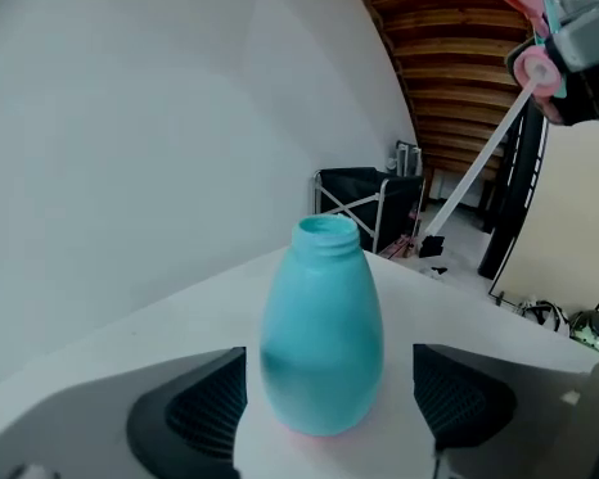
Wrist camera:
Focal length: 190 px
From the lens, the bottle located at [320, 329] is about 7.0 cm away.
The distance of the bottle located at [320, 329] from point [384, 111] is about 214.1 cm.
The vector from point [437, 202] to point [377, 185] has a length of 341.9 cm.
